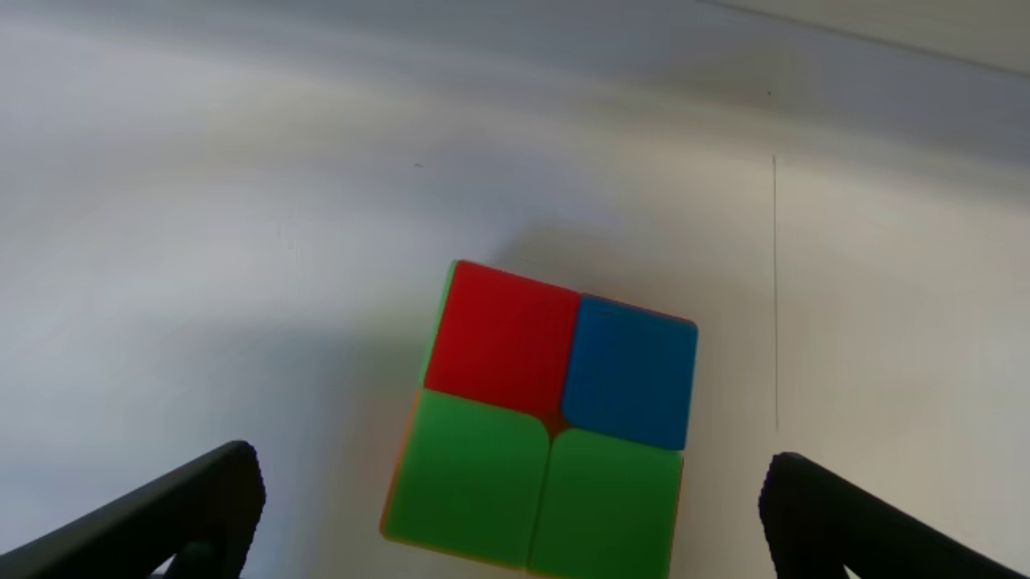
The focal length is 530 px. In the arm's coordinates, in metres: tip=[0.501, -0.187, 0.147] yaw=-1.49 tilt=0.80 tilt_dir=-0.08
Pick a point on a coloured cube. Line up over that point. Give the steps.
Coloured cube: pixel (547, 425)
Going straight down, the gripper lands at: (513, 456)
Error right in the image ≈ 0.006 m
Error up in the image ≈ 0.005 m
Image right, in the arm's axes = (cos(yaw), sin(yaw)) = (cos(-1.49), sin(-1.49)) = (0.081, -0.997)
Image up, in the arm's axes = (-sin(yaw), cos(yaw)) = (0.997, 0.081)
Move = error right × image right + error up × image up = 0.006 × (0.081, -0.997) + 0.005 × (0.997, 0.081) = (0.005, -0.006) m
New position = tip + move = (0.501, -0.187) + (0.005, -0.006) = (0.506, -0.193) m
Distance to move = √(0.005² + (-0.006)²) = 0.008 m
Lined up before the move (within 0.02 m)? 0.008 < 0.02, so yes
